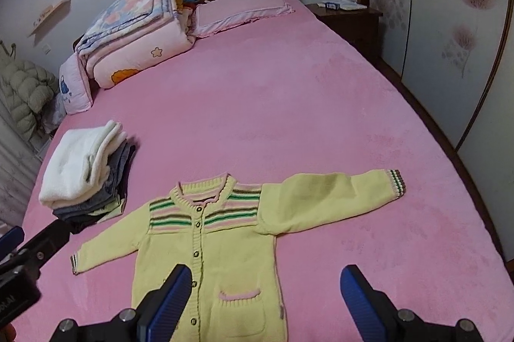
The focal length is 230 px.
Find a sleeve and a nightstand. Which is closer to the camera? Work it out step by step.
Sleeve: pixel (302, 202), depth ≈ 42.2 cm
Nightstand: pixel (357, 26), depth ≈ 115.0 cm
Comparison: 42.2 < 115.0
Answer: sleeve
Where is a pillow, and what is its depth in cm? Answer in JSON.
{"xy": [241, 7], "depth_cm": 100.9}
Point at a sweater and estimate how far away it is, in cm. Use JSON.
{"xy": [219, 226], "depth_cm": 44.9}
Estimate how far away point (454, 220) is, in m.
0.348
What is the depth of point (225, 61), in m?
0.824
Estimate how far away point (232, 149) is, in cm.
55.3
